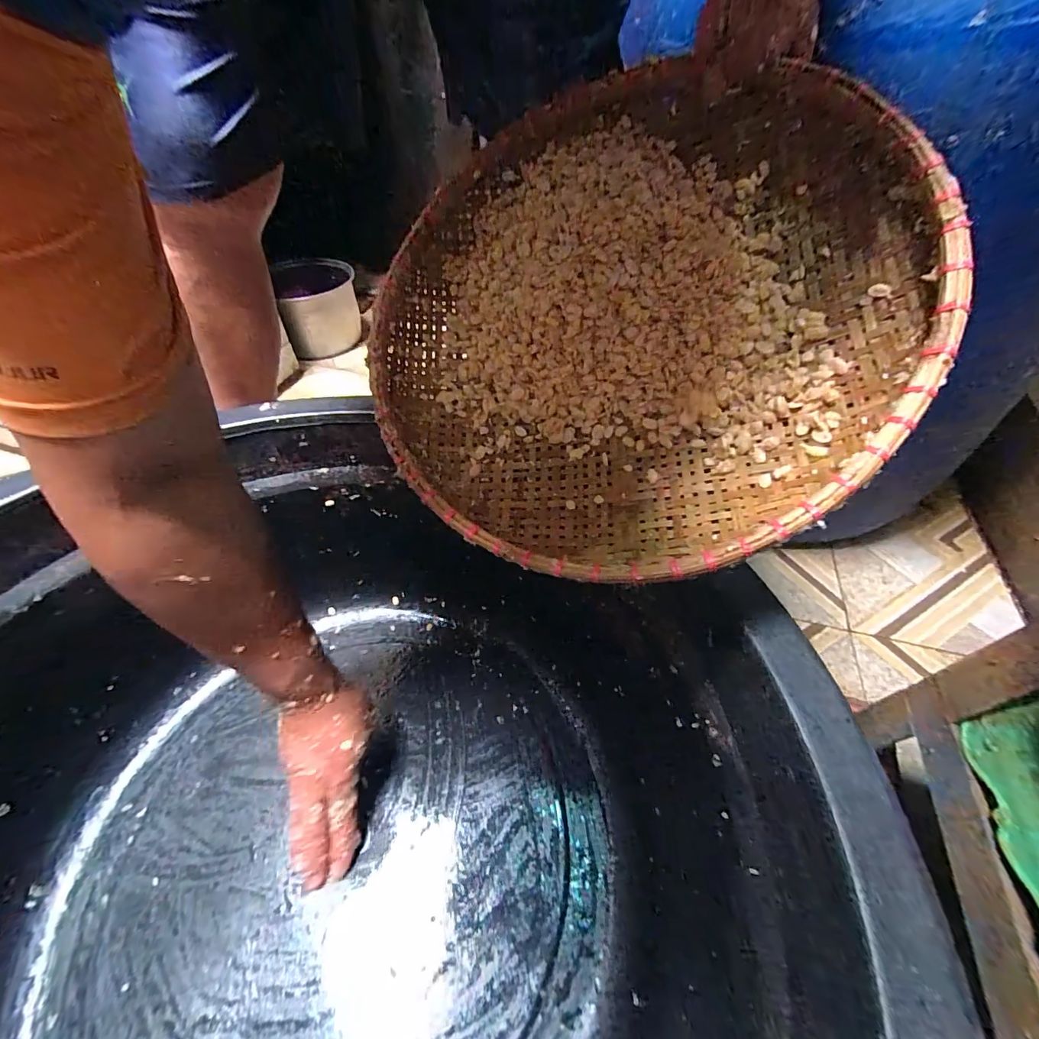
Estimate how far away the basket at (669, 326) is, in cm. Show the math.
Edge pixels: (372, 315), (969, 315)
True size ≈ 40.7 cm
Apparent size = 969 - 372 = 597 px
Focal length ≈ 450 px
Depth = focal length * true size / apparent size = 450 * 40.7 / 597 = 30.7 cm
